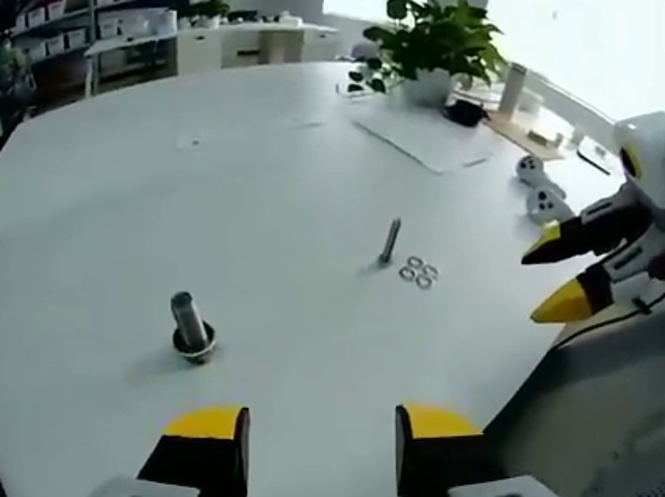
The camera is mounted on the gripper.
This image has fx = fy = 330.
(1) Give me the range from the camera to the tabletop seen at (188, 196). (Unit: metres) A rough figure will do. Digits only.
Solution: 0.42
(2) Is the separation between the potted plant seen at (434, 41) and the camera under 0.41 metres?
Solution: nope
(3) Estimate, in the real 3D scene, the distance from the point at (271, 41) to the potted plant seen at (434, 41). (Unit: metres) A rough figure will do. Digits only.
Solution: 3.41
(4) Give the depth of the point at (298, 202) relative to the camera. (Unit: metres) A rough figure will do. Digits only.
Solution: 0.44
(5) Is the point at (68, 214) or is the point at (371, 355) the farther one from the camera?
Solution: point at (68, 214)
